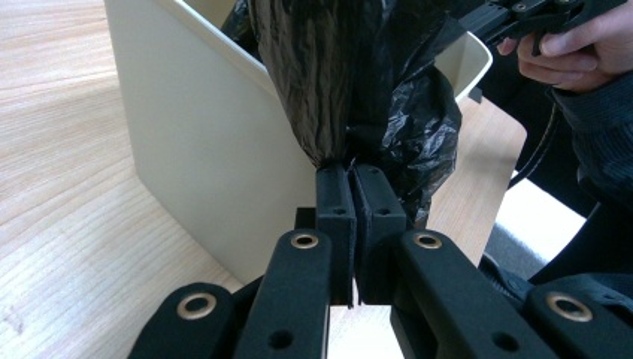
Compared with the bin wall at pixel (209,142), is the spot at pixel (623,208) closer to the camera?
no
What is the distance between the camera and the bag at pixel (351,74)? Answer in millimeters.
81 millimeters
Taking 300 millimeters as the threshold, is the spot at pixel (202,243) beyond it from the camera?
no
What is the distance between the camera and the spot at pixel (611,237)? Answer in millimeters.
375 millimeters
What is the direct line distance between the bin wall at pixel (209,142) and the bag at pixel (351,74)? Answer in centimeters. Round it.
9 centimeters
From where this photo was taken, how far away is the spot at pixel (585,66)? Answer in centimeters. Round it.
24 centimeters
